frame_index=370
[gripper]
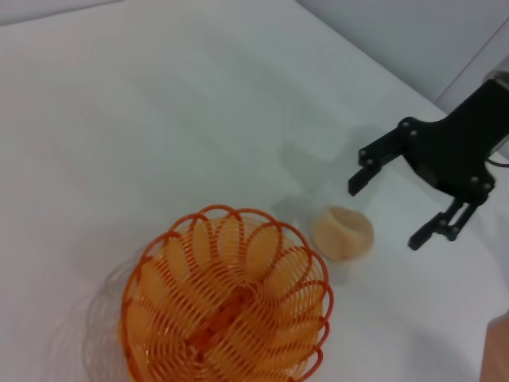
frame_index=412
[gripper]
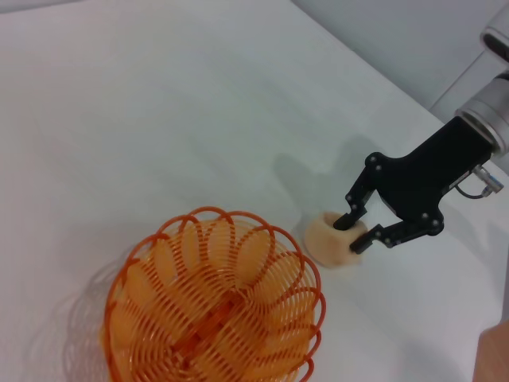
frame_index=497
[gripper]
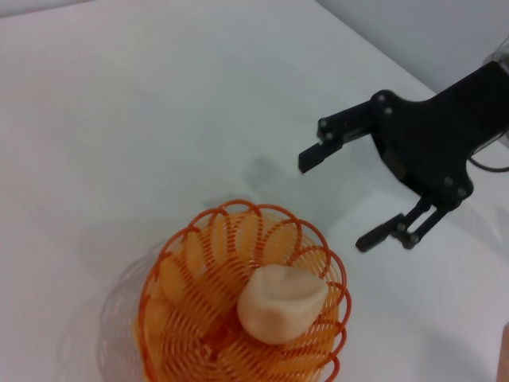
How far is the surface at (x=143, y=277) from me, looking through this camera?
0.346 metres.
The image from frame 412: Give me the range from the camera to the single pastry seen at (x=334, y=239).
0.429 metres.
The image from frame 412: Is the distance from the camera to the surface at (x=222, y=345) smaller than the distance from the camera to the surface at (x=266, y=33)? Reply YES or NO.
YES.
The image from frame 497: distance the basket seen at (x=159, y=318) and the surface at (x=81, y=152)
0.159 metres.
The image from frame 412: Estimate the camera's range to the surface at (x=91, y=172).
0.394 metres.
